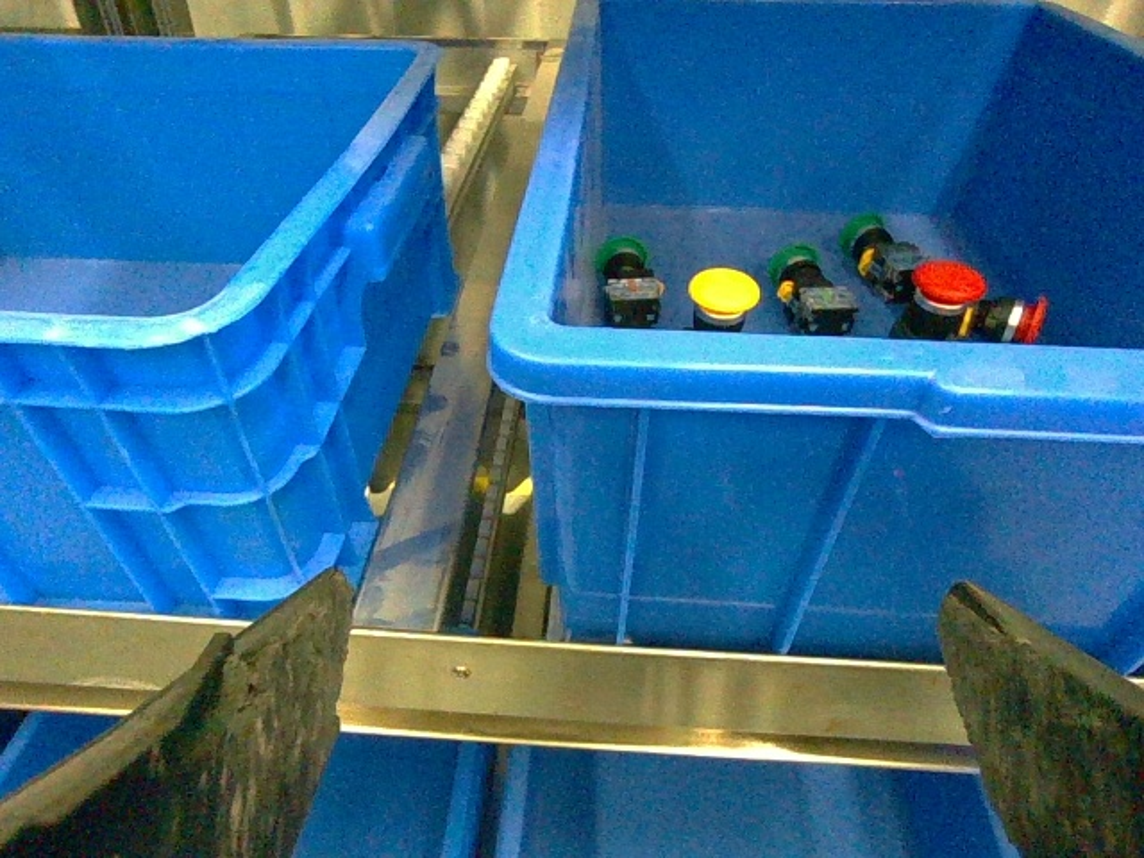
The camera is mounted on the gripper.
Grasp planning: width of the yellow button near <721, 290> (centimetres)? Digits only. 4.3
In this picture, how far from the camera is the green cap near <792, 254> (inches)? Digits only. 20.9
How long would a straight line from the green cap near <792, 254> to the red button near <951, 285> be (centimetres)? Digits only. 11.7
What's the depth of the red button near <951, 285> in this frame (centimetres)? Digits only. 45.4
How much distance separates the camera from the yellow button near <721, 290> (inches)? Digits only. 17.1
